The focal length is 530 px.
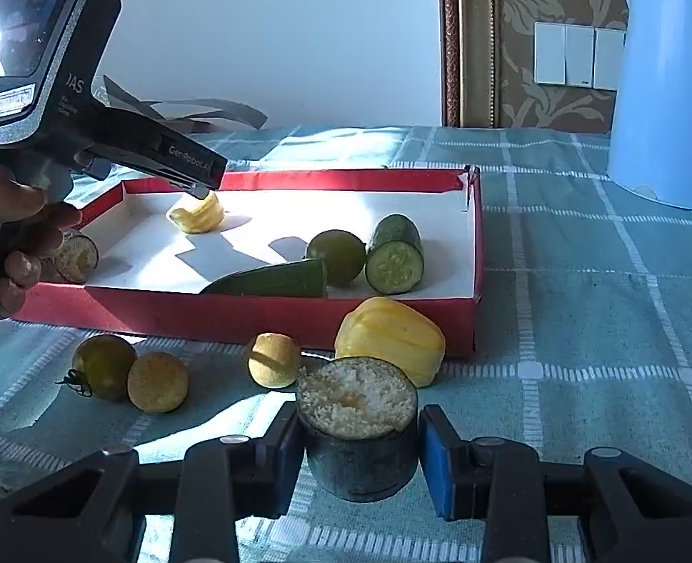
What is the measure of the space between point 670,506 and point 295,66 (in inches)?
33.72

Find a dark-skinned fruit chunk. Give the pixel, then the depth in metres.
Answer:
[359,434], 0.121 metres

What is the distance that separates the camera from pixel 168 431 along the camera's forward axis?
232mm

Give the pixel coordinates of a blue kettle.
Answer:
(688, 98)

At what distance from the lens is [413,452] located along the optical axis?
0.422 feet

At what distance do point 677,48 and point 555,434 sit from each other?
0.381 meters

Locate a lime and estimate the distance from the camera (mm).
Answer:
(336, 255), 316 mm

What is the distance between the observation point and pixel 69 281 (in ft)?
1.168

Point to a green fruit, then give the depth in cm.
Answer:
[103, 357], 24.3 cm

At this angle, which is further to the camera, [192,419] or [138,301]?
[138,301]

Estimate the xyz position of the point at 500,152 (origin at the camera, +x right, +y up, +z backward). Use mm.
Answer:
(172, 145, -571)

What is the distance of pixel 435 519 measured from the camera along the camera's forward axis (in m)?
0.184

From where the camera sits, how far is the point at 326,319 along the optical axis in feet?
0.865

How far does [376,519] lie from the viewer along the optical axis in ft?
0.613

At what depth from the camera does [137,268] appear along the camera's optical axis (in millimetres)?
371

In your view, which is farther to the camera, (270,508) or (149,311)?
(149,311)

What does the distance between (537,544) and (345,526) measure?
140mm

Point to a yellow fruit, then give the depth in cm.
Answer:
(391,341), 23.2 cm

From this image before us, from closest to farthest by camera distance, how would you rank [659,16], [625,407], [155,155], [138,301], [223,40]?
1. [625,407]
2. [155,155]
3. [138,301]
4. [659,16]
5. [223,40]

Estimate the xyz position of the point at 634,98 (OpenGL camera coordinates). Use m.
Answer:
(0.275, 0.177, -0.437)

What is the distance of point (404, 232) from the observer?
321 mm

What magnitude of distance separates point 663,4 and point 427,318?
38.2 cm
